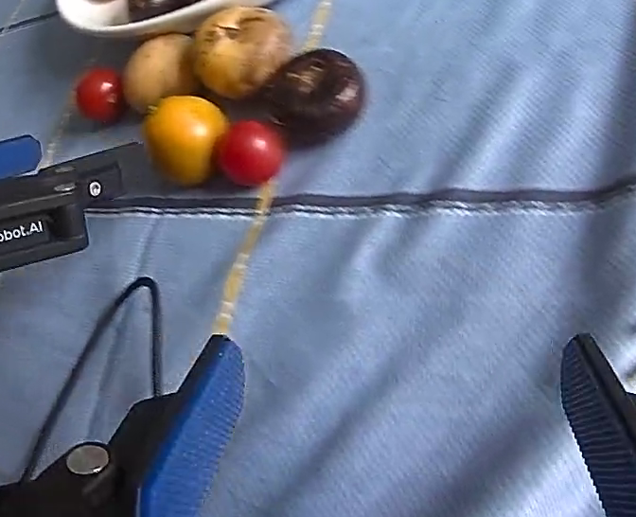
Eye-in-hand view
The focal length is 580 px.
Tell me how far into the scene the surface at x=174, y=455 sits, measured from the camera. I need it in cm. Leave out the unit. 8.8
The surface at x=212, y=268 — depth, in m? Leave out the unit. 0.235
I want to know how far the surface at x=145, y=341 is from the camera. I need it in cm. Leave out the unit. 23.3
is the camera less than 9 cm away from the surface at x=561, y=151 No
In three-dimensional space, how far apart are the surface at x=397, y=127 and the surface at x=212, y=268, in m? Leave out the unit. 0.094
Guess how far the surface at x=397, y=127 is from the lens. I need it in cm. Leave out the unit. 22.9
